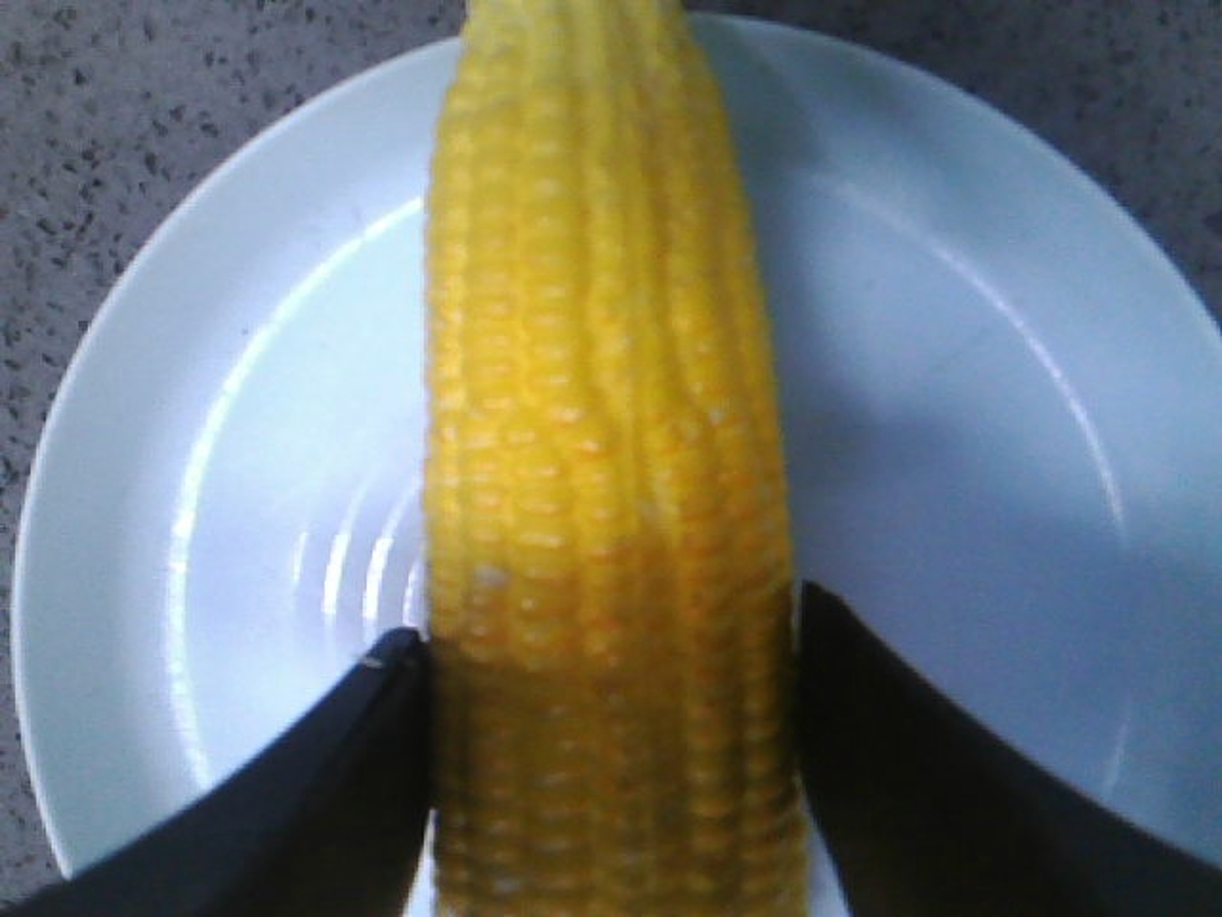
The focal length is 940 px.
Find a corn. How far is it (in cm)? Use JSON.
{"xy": [608, 524], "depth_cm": 10.2}
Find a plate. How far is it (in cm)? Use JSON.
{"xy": [999, 362], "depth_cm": 13.2}
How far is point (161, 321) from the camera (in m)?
0.148
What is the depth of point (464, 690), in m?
0.106
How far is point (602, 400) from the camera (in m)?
0.101
